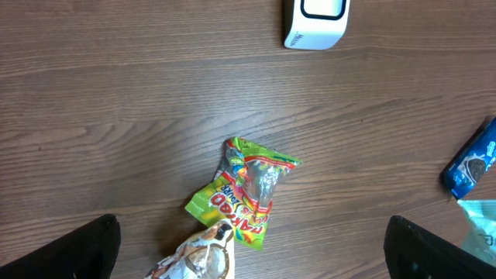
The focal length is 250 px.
[INFO] jaw alignment to the white scanner: 9.9 cm to the right, then 6.9 cm up
[INFO] L/R offset from the fingertips to the colorful candy bag at (235, 198): 2.1 cm to the left
[INFO] end effector approach offset of the colorful candy bag at (235, 198): 22.2 cm
[INFO] estimated depth of the white scanner: 37.3 cm
